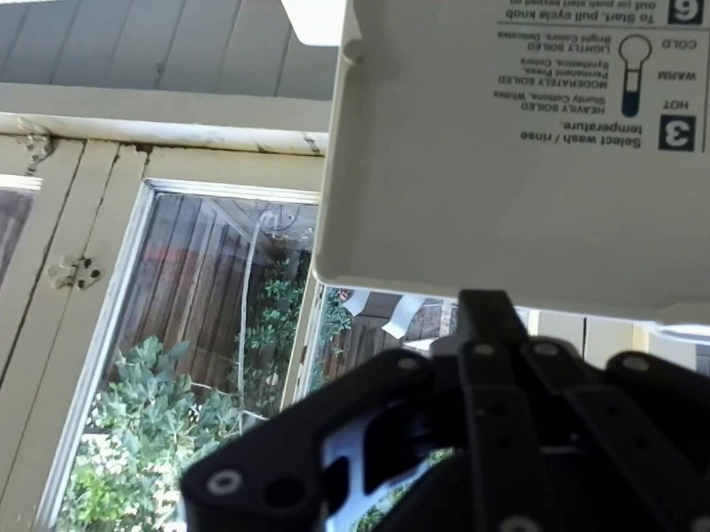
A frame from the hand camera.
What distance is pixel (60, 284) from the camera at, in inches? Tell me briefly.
Relative to the camera, pixel (60, 284) sits at a depth of 26.6 inches.

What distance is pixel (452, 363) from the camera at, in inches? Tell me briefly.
Relative to the camera, pixel (452, 363) sits at a depth of 5.0 inches.

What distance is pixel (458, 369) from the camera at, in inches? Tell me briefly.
Relative to the camera, pixel (458, 369) sits at a depth of 4.8 inches.

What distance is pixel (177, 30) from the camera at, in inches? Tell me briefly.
Relative to the camera, pixel (177, 30) sits at a depth of 28.5 inches.

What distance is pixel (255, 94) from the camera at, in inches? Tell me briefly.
Relative to the camera, pixel (255, 94) sits at a depth of 26.5 inches.

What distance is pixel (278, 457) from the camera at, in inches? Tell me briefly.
Relative to the camera, pixel (278, 457) sits at a depth of 3.6 inches.

